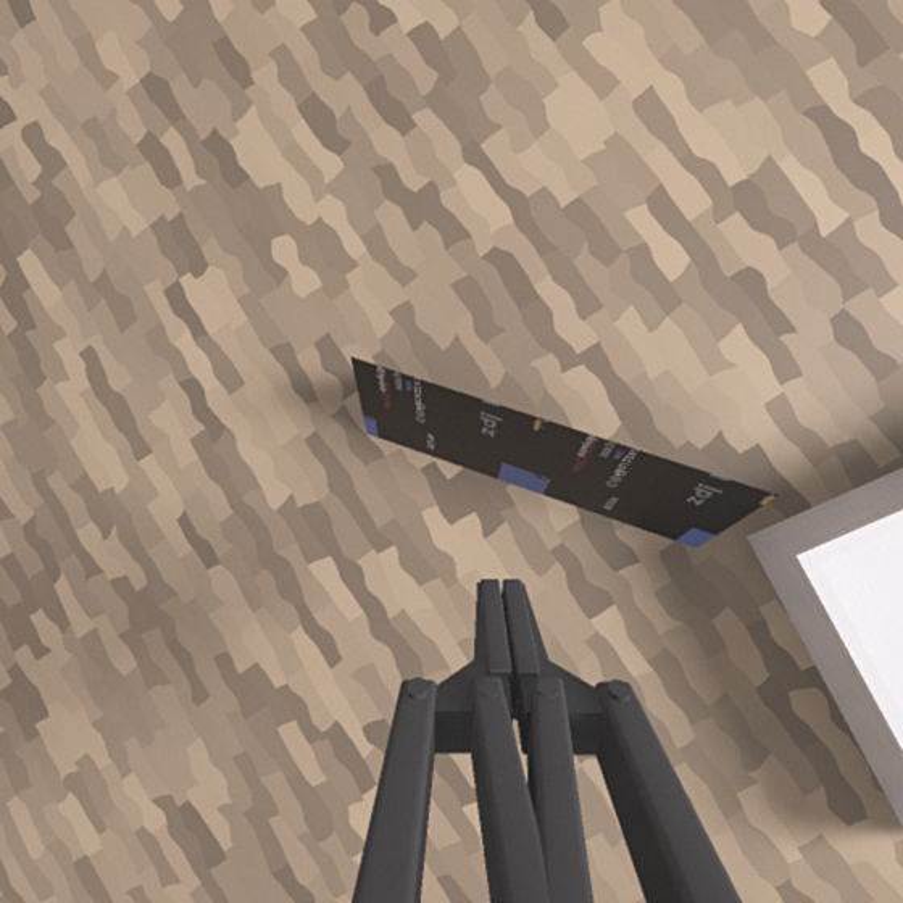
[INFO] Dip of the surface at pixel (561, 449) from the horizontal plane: 58°
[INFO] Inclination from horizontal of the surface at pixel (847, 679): 90°
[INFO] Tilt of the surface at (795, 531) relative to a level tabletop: 90°
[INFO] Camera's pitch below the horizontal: 82°
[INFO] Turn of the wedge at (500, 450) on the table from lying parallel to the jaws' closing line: 18°
